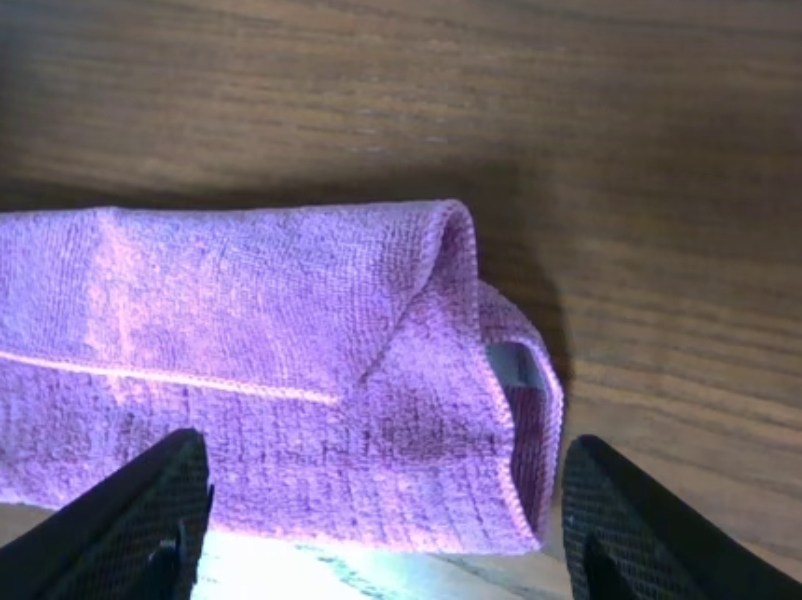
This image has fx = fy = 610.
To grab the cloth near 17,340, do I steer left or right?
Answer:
left
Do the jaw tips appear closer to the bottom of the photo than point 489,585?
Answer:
no
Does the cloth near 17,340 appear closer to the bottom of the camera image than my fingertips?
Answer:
no
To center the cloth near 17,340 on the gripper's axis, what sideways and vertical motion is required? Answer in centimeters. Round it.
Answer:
13 centimeters to the left, then 4 centimeters down
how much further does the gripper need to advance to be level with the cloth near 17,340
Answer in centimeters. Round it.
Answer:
approx. 11 centimeters
